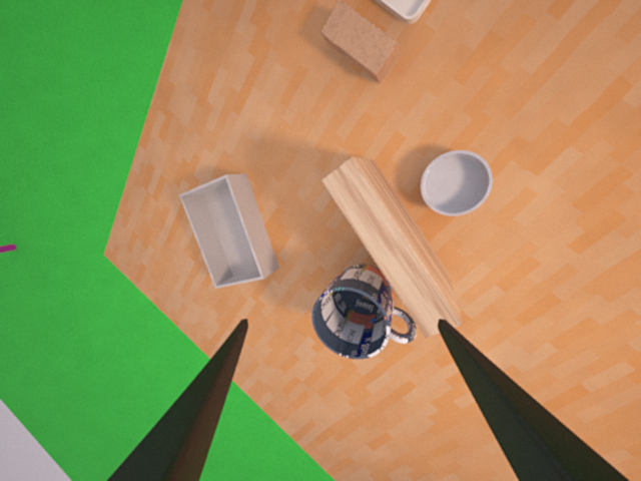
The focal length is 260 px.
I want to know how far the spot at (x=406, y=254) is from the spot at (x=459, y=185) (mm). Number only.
129
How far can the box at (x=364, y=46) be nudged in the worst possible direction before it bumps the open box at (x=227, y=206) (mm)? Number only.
189
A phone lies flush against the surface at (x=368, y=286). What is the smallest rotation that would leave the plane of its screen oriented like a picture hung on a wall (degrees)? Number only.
1
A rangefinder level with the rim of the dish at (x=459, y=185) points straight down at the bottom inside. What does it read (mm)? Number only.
21
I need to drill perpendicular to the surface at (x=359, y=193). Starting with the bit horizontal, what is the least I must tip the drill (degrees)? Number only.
90
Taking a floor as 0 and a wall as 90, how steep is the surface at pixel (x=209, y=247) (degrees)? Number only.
90
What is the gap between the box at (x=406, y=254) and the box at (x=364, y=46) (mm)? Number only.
81
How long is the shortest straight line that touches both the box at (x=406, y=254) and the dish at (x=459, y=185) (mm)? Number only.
23
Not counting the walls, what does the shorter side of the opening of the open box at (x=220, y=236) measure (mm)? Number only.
84
